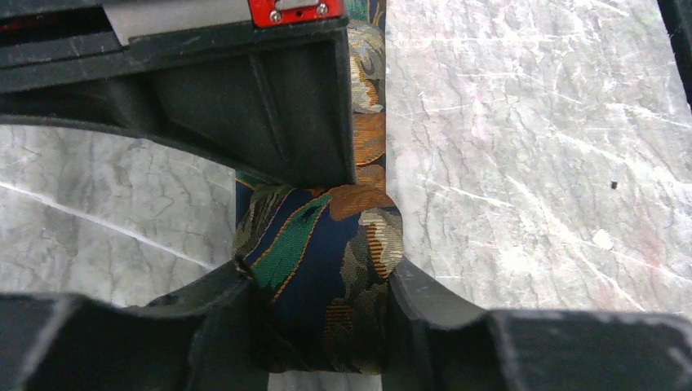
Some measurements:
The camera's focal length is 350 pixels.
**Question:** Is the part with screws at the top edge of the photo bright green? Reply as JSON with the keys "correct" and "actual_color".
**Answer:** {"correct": false, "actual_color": "red"}

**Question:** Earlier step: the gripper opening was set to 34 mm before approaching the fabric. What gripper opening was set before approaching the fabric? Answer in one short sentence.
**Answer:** The gripper opening was set to 34 mm.

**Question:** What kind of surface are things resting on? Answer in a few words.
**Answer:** A pale grey, marble-like surface

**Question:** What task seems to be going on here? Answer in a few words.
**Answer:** Handling or folding a patterned fabric strip

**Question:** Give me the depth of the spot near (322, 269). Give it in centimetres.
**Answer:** 10.5 centimeters

